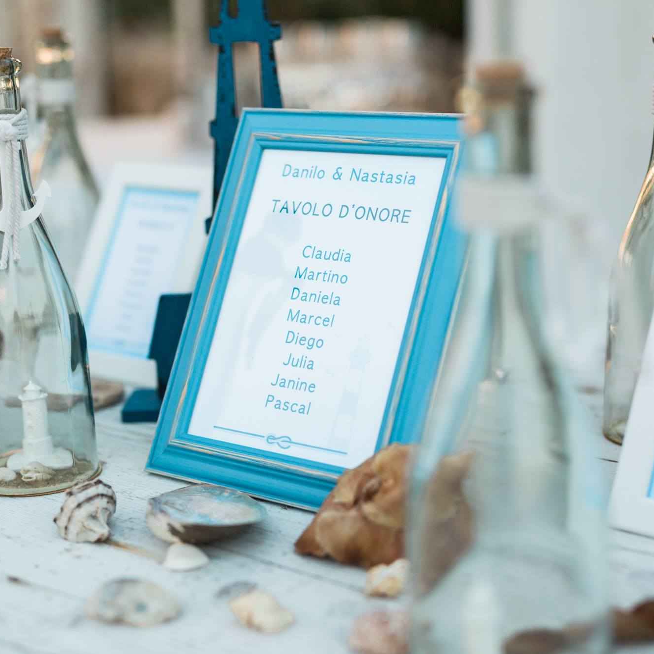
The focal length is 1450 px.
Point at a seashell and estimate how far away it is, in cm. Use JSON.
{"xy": [201, 513], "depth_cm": 94.2}
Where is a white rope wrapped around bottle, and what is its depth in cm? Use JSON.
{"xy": [8, 170], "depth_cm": 100.3}
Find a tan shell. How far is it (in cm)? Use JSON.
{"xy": [363, 512], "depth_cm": 90.1}
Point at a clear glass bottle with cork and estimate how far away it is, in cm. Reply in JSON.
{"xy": [15, 315], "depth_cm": 103.7}
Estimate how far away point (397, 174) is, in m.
1.023
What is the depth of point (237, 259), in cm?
107.6
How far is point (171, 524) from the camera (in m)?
0.928
